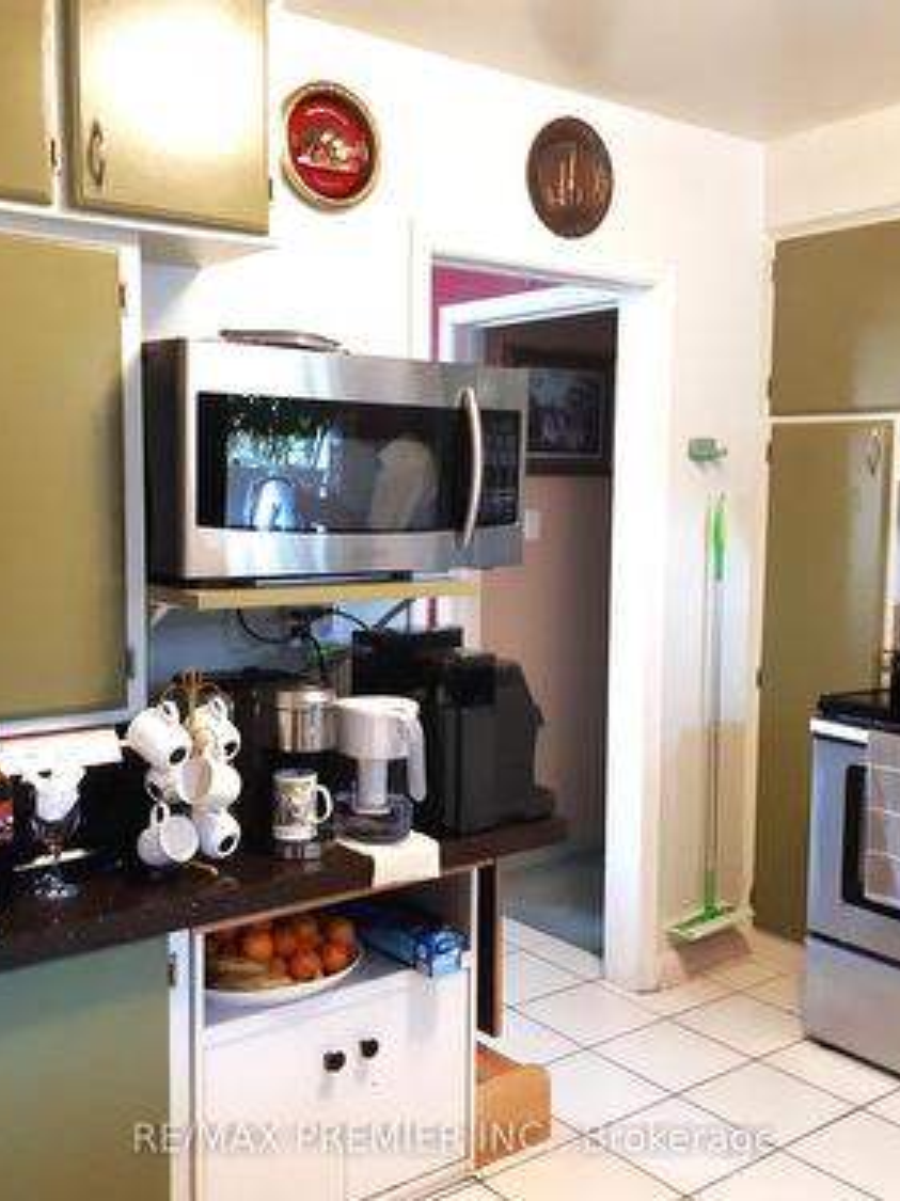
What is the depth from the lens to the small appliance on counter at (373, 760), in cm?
225.4
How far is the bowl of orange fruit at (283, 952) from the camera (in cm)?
220.9
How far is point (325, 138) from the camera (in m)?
2.635
